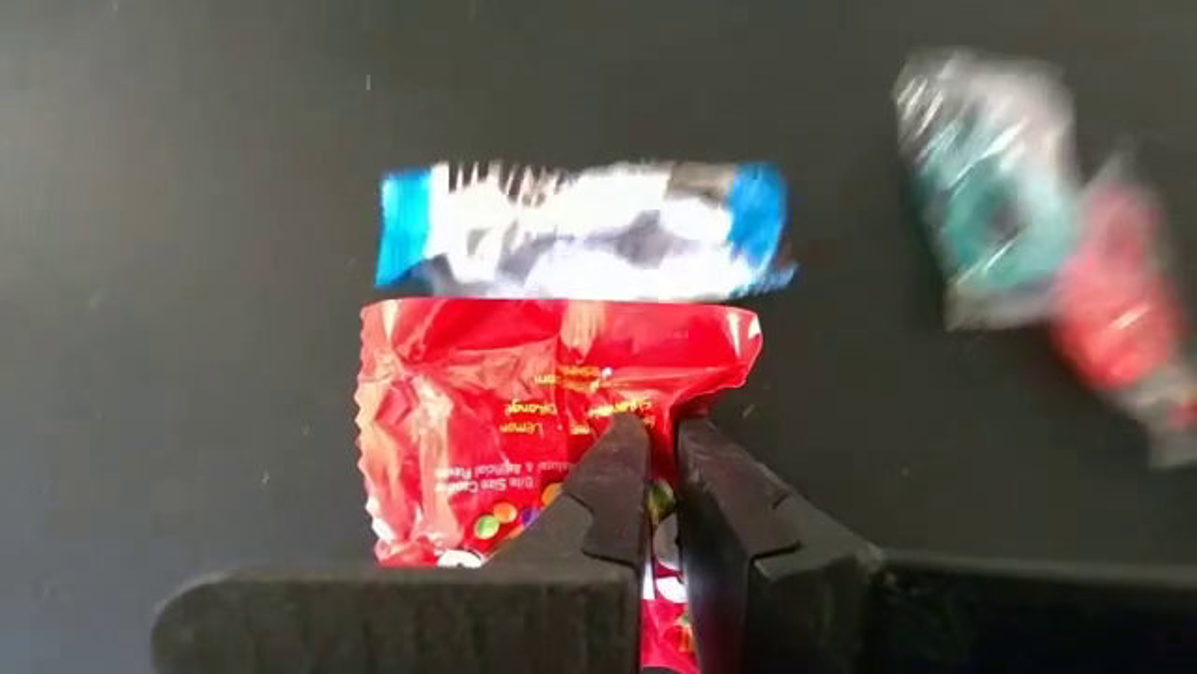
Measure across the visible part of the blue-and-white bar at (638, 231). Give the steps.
Physical span ≈ 8.7 cm
Opposite edges: (380, 231), (784, 231)
Span in the image = 784 − 380 = 404 px
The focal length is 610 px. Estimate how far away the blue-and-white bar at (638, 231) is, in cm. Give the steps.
Depth = focal length × physical span ÷ span in the image = 610 × 8.7 ÷ 404 = 13.1 cm
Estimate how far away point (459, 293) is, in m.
0.12
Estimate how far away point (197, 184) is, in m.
0.15
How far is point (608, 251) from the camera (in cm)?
12.4
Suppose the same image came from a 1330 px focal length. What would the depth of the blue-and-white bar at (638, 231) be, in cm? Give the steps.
Depth = focal length × physical span ÷ span in the image = 1330 × 8.7 ÷ 404 = 28.6 cm
